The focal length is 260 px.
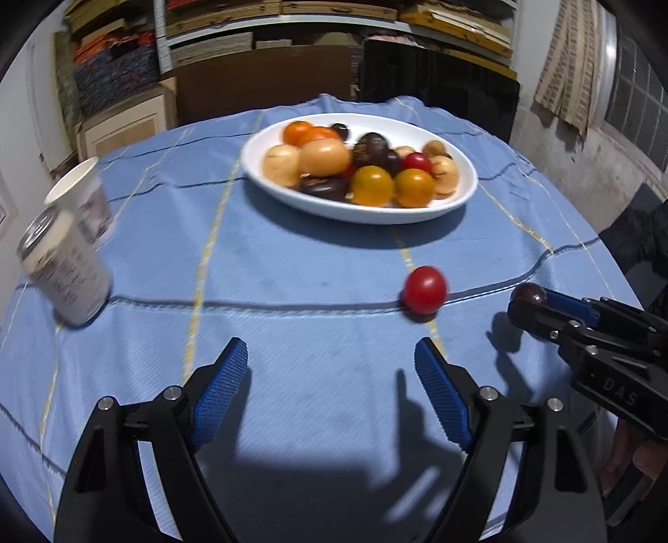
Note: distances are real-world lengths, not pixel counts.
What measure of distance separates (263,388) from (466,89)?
6.345 feet

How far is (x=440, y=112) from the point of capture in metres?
0.48

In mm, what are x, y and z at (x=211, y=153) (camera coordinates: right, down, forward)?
(-173, -176, 315)

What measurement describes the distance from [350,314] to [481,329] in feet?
0.31

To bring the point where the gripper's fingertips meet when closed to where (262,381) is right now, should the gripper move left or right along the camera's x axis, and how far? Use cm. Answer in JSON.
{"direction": "left", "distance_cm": 3.8}

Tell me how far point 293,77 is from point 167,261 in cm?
113.3

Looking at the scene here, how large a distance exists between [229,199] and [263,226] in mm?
62

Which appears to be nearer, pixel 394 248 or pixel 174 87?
pixel 394 248

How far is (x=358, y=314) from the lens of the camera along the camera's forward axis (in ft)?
0.53

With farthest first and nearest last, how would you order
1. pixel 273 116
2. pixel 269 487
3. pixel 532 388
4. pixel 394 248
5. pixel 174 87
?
pixel 174 87 → pixel 273 116 → pixel 394 248 → pixel 532 388 → pixel 269 487

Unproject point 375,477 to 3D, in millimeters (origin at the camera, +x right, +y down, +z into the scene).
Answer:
(24, 104, 101)

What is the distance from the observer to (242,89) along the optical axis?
88.9 cm

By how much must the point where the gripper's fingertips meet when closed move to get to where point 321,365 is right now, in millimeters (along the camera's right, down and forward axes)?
(-5, 17, 10)

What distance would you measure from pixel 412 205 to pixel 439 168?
0.06 m

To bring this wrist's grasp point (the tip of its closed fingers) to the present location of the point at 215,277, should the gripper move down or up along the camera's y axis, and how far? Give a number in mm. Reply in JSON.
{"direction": "up", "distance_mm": 33}

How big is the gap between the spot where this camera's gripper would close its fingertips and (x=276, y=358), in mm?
36

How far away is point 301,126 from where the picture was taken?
26.5 cm

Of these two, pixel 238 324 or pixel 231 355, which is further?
pixel 238 324

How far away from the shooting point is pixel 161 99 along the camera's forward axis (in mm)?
762

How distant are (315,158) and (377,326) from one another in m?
0.14

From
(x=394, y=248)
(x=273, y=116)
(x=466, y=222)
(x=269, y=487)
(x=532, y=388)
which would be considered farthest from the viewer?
(x=273, y=116)

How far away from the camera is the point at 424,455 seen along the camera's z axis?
107 millimetres

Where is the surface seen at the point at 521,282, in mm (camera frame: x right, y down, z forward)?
(171, 7, 184)

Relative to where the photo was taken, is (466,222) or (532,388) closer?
(532,388)

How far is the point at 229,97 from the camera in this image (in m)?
0.90

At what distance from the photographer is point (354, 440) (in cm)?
11.4

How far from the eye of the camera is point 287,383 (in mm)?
133
